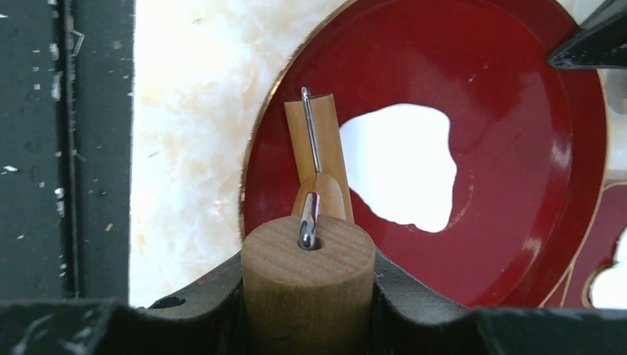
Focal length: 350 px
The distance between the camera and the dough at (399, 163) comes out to 9.7 in.
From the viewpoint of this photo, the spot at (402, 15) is 9.1 in away.
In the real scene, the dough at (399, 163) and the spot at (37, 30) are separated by 8.7 in, point to point.
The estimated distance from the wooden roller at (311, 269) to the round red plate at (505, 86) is 9.9 in.
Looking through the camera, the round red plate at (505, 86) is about 10.5 in away.
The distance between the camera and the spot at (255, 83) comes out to 8.6 in.
